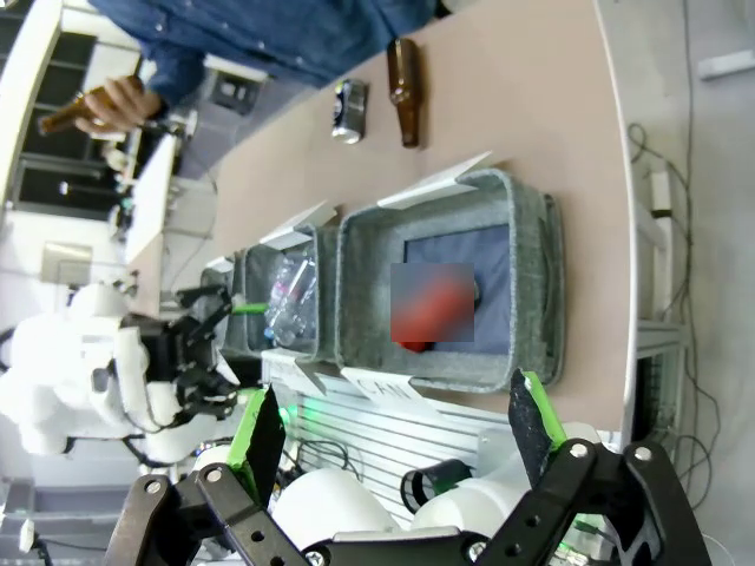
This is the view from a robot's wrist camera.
Query: Camera-wise, the brown bottle or the tabletop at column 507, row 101, which is closer?
[A] the brown bottle
[B] the tabletop
Result: [B] the tabletop
Query: Would a 4.1 in slot accommodate the dark can widthwise?
[A] Yes
[B] No
Result: [A] Yes
